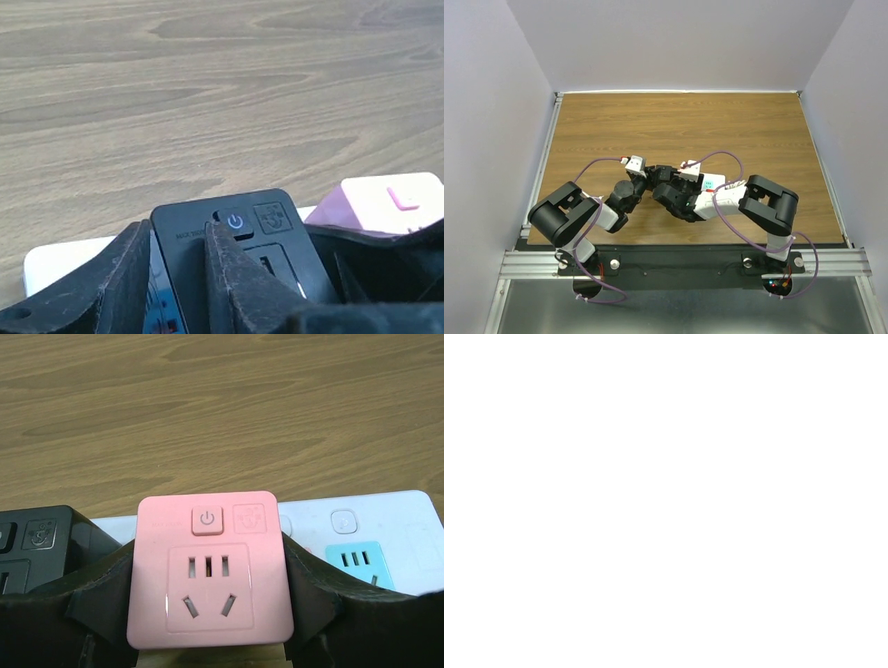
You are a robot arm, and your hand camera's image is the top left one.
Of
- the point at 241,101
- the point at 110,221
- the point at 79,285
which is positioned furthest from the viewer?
the point at 241,101

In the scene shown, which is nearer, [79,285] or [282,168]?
[79,285]

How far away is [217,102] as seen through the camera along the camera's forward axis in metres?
0.333

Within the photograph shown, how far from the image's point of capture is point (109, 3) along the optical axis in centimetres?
36.6

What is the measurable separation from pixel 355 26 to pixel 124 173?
0.323 metres

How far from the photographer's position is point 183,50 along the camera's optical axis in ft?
1.174

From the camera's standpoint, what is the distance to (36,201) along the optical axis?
9.29 inches

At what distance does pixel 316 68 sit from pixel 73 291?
35.6 cm

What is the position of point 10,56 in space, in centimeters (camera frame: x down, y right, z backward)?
(-7.7, -14.7, -29.5)

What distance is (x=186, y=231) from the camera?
0.150 meters

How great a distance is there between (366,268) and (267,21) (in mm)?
323

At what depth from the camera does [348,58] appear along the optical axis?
0.428m

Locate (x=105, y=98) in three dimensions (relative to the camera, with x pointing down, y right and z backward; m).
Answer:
(-0.047, -0.081, -0.299)

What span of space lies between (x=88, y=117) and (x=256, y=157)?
0.118 m

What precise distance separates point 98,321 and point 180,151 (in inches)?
8.73

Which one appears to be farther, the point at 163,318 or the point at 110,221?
the point at 110,221

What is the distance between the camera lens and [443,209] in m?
0.196

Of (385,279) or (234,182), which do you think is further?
(234,182)

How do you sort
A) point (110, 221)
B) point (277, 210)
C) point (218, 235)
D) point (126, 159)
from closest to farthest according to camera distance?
1. point (218, 235)
2. point (277, 210)
3. point (110, 221)
4. point (126, 159)

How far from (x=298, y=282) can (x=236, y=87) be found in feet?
0.736

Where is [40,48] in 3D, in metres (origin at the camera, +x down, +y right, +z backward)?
(-0.086, -0.131, -0.309)

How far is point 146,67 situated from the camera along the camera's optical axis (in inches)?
13.05

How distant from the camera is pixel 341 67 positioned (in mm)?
415
